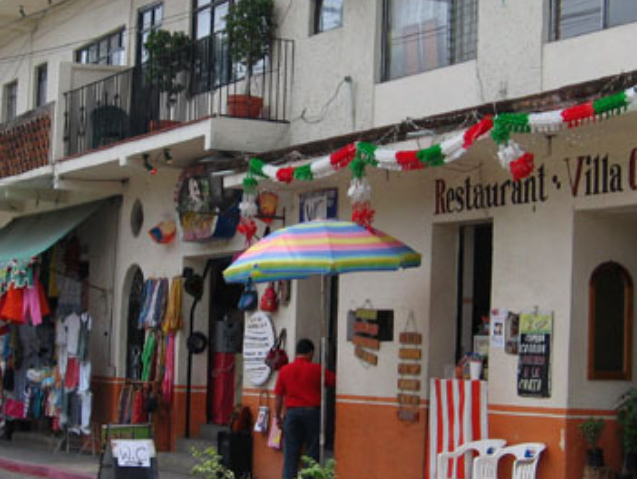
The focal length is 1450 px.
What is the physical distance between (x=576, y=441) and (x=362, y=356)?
11.7ft

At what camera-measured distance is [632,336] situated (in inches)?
537

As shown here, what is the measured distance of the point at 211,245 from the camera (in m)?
19.9

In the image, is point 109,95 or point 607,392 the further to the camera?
point 109,95

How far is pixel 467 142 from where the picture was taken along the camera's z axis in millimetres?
12746

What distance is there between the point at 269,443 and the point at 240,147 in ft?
12.1

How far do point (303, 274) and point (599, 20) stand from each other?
3.70 m

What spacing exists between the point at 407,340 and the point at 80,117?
8.42 metres

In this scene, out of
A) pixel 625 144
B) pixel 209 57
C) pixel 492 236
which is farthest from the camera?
pixel 209 57

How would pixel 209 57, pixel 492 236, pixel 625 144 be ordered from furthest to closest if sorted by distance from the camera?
1. pixel 209 57
2. pixel 492 236
3. pixel 625 144

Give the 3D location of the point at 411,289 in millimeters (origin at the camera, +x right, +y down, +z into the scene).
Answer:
(1006, 542, 15782)

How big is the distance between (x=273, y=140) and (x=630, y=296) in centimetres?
597

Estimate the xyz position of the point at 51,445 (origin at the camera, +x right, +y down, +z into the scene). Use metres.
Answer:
(-4.37, 3.38, 23.94)

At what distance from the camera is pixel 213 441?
20355 mm

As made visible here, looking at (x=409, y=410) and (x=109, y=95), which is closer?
(x=409, y=410)

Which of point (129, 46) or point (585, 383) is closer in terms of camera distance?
point (585, 383)

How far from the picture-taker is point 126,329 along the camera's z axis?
896 inches

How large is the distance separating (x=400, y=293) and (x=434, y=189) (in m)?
1.30

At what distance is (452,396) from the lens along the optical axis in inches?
569

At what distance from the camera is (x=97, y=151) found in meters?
20.9

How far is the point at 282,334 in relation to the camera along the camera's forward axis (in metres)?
18.0

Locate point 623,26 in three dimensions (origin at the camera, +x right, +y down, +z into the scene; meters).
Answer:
(2.73, -1.91, 12.94)

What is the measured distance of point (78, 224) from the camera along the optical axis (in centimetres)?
2330
